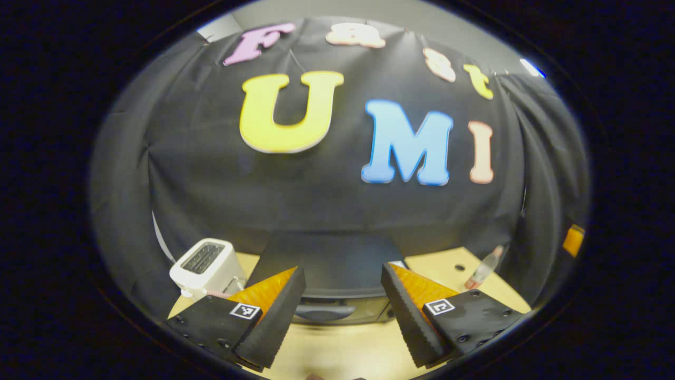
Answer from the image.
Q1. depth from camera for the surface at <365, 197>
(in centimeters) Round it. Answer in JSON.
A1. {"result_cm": 57}

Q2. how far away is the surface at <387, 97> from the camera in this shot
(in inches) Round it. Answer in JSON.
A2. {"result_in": 19}

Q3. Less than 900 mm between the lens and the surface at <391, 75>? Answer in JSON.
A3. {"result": true}

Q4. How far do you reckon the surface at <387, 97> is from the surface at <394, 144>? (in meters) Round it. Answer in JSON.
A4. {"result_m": 0.20}

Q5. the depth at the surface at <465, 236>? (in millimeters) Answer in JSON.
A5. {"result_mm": 683}

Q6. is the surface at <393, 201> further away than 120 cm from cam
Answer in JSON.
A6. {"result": false}

